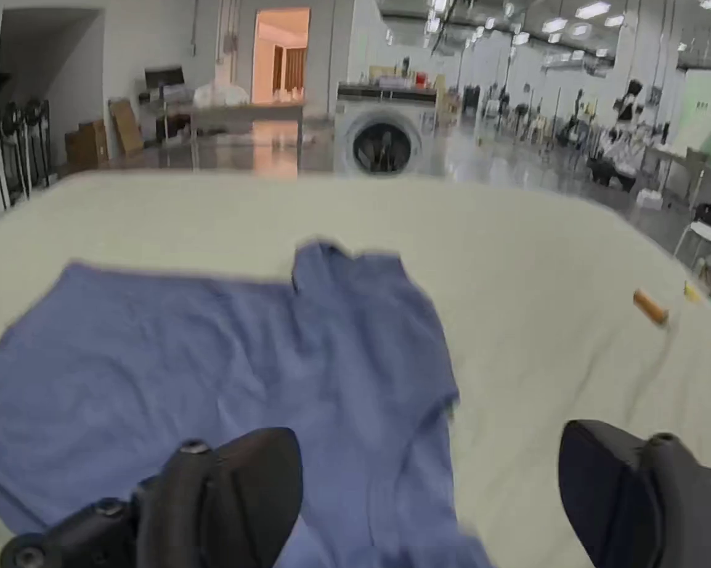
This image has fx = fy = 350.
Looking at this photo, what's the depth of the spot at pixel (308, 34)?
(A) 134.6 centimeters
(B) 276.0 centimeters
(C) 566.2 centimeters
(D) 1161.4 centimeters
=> C
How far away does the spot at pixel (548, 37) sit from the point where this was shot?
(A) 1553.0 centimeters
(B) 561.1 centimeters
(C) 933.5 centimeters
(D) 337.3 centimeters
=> B
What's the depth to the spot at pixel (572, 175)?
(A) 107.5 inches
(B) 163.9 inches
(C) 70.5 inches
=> B
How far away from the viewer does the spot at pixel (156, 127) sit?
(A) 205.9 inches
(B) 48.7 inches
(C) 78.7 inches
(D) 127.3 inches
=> A
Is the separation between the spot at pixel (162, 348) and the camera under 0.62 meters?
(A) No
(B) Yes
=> B
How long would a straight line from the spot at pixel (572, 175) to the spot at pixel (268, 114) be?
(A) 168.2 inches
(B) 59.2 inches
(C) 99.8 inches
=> A
